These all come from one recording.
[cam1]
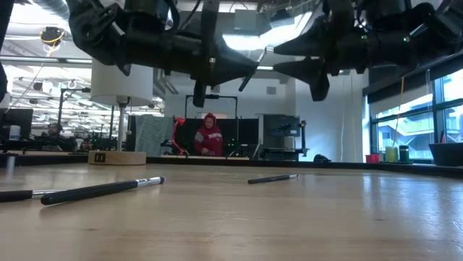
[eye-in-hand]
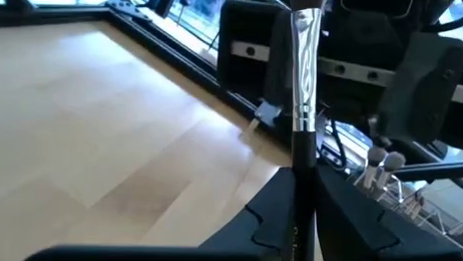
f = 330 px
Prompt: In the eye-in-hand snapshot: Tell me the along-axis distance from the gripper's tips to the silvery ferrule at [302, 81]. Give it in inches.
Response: 0.2 in

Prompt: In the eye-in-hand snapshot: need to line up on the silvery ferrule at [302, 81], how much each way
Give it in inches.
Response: right: 0.1 in; up: 1.3 in

